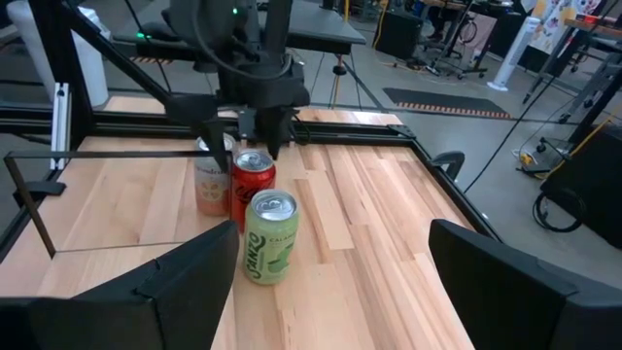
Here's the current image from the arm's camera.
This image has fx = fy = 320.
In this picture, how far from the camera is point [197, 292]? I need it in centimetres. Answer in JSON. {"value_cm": 8}
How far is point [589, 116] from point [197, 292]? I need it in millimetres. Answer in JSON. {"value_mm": 3820}
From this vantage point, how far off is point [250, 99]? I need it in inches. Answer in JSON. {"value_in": 14}
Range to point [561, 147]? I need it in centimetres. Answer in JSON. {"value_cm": 283}
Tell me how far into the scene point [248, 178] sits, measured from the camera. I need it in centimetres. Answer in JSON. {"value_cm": 43}
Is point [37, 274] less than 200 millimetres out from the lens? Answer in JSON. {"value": false}
